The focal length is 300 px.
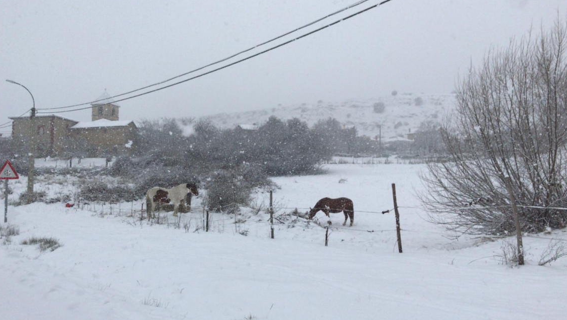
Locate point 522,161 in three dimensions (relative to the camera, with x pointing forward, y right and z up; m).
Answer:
(7.53, 5.98, -0.03)

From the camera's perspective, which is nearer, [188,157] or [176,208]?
[176,208]

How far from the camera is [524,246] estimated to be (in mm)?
6440

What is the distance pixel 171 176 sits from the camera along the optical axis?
19119 millimetres

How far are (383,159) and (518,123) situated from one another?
133 ft

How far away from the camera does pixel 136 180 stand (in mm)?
19816

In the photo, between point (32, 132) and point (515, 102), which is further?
point (32, 132)

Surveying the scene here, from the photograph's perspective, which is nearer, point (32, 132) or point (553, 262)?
point (553, 262)

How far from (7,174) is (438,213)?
51.7 ft

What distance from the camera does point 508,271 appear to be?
17.4 feet

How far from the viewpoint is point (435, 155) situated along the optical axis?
9.82 m

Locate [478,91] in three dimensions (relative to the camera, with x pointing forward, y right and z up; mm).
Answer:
(7730, 5019, 1768)

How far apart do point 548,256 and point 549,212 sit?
240 cm

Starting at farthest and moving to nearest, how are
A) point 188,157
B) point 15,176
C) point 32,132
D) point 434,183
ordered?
point 188,157
point 32,132
point 15,176
point 434,183

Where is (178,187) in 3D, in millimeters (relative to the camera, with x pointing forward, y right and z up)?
(13290, -4745, -1229)

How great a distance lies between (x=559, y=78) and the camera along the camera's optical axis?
684 cm

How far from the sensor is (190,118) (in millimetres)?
61043

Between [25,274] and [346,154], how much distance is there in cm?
5722

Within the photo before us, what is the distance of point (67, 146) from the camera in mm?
44318

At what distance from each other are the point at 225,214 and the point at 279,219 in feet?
10.2

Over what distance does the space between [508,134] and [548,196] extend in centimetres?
174

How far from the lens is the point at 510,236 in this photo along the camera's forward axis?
7404 mm

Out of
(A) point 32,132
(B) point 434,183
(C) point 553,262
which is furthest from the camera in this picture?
(A) point 32,132
